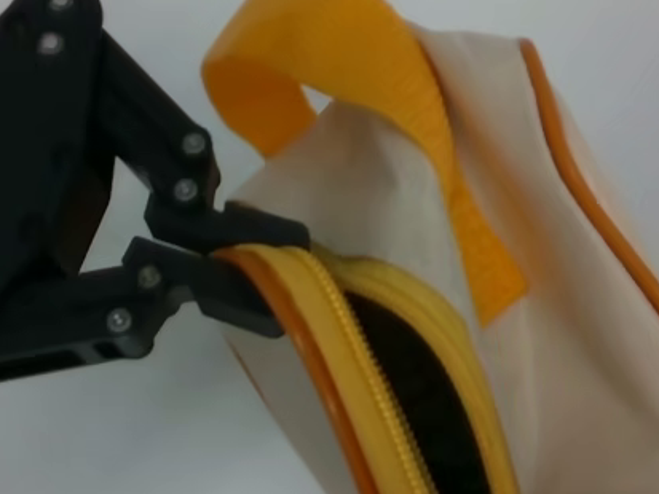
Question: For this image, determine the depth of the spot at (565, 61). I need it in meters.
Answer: 0.361 m.

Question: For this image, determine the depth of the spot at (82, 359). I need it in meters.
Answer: 0.186 m.

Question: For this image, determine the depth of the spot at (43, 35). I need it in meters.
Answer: 0.190 m.

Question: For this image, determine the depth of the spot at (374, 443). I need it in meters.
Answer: 0.166 m.

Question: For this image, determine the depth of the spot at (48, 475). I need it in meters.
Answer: 0.335 m.

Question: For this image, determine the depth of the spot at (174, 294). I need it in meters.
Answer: 0.187 m.

